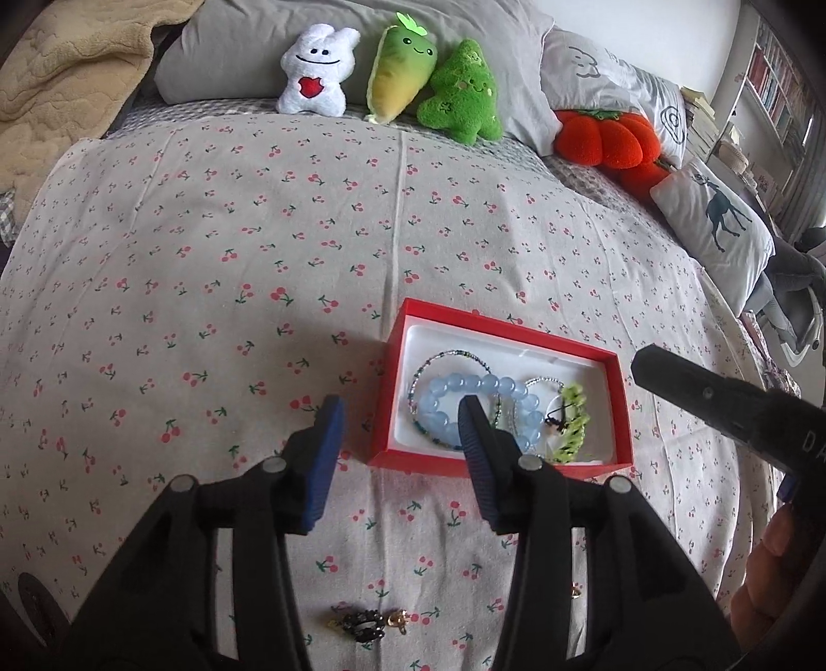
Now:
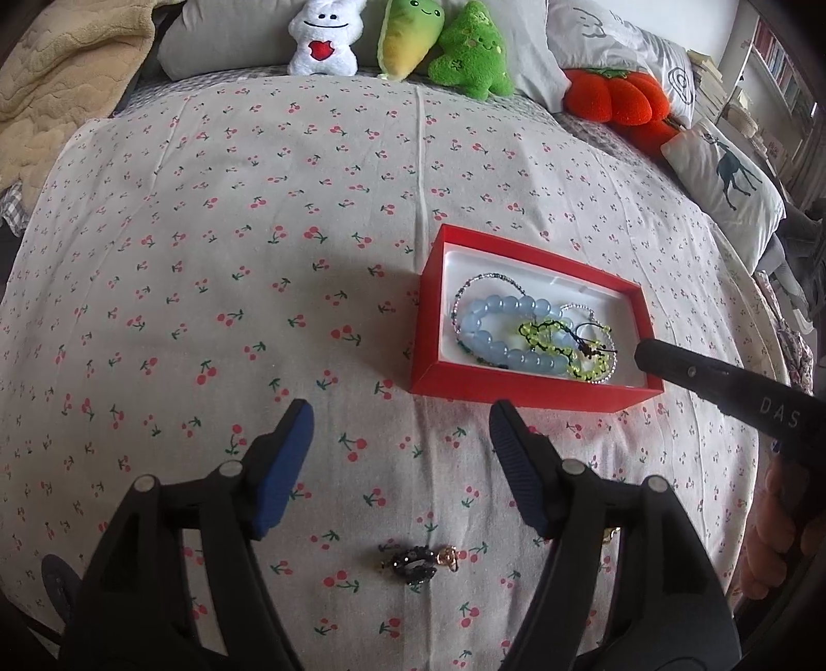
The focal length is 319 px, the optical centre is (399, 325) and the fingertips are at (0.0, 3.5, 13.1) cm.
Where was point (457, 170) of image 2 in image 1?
[434, 226]
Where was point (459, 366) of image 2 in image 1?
[409, 453]
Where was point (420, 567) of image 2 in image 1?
[369, 629]
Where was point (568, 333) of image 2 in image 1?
[533, 410]
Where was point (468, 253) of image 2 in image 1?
[432, 327]
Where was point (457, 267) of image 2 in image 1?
[419, 342]
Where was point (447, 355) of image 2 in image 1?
[400, 438]
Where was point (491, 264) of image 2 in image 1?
[456, 337]
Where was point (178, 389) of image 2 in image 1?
[144, 444]
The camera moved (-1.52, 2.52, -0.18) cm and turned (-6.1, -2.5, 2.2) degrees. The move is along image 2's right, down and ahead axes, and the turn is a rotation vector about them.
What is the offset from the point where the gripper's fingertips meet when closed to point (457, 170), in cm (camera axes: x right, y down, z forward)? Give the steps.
Same point in image 1: (434, 226)
Lens distortion: too large to triangulate
Depth by eye ~ 29.7 cm
Right of the camera ~ 5.9 cm
Down from the camera ~ -15.9 cm
From the fingertips = (right, down, depth) - fingertips = (5.9, -15.9, 29.7) - (0.0, 3.5, 13.1) = (5.9, -19.4, 16.6) cm
Would closing now pinch that exact spot? no
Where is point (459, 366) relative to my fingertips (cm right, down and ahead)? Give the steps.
Same point in image 1: (409, 453)
Lens distortion: too large to triangulate
Depth by eye ~ 14.7 cm
Right of the camera = (x - centre x) * depth / focal length = (459 - 399) * 14.7 / 319 = 2.8 cm
Down from the camera = (y - centre y) * depth / focal length = (366 - 325) * 14.7 / 319 = 1.9 cm
From the fingertips = (right, down, depth) - fingertips = (2.8, 1.9, 14.7) - (0.0, 3.5, 13.1) = (2.8, -1.6, 1.6) cm
Would closing now pinch that exact spot? no
